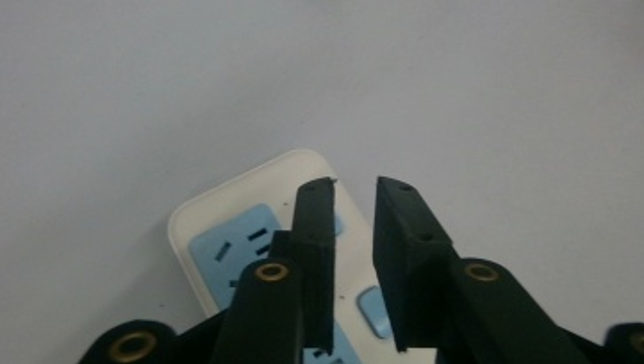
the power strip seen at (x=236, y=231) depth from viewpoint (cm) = 15
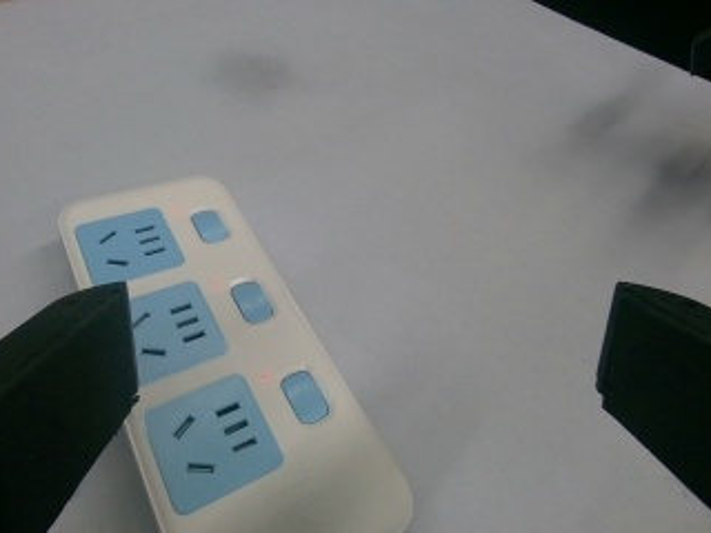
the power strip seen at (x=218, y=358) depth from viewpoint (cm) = 16
